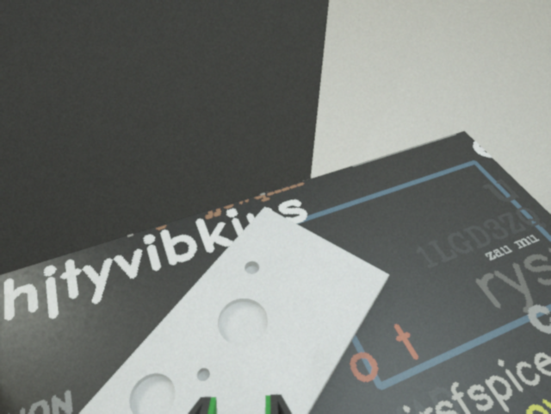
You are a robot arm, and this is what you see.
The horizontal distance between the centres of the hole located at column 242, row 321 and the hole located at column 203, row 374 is 0.036 m.
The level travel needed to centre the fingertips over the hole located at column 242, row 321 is 0.070 m.
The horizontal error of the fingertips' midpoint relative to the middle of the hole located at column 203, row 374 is 0.048 m.
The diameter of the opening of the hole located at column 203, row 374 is 0.007 m.
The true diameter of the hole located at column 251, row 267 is 0.010 m.
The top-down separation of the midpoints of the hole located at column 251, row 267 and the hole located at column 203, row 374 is 0.070 m.
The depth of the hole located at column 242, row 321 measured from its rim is 0.005 m.
